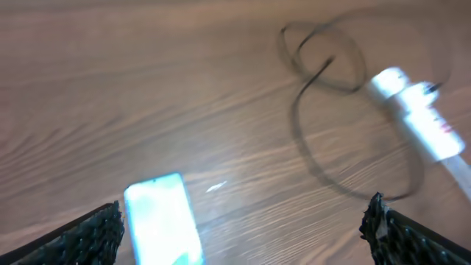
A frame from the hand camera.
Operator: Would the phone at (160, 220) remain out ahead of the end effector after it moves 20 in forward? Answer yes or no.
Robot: No.
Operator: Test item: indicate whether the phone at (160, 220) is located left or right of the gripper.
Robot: Left.
